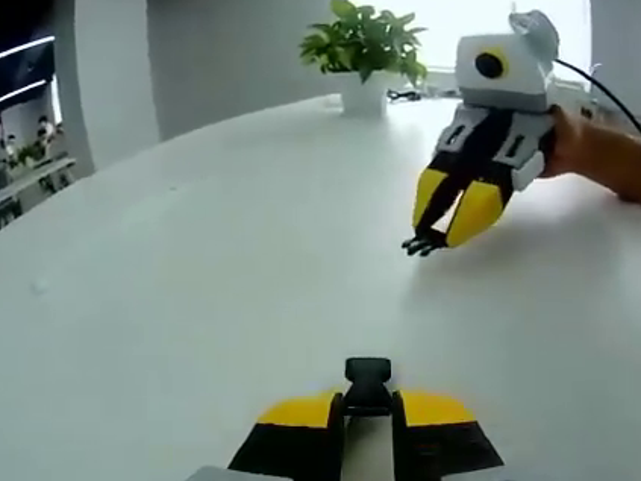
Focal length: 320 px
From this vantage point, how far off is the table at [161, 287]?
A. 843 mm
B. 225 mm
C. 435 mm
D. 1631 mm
B. 225 mm

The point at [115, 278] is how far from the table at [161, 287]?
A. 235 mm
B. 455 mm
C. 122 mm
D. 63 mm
D. 63 mm

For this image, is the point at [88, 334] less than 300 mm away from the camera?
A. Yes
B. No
A. Yes

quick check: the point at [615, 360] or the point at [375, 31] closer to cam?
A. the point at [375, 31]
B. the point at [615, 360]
B. the point at [615, 360]

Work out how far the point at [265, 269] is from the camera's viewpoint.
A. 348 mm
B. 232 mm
B. 232 mm

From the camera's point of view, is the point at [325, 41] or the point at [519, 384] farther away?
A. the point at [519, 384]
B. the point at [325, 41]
B. the point at [325, 41]

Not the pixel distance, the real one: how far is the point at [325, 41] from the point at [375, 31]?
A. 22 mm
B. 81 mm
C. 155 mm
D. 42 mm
C. 155 mm

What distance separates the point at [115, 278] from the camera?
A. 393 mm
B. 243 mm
B. 243 mm

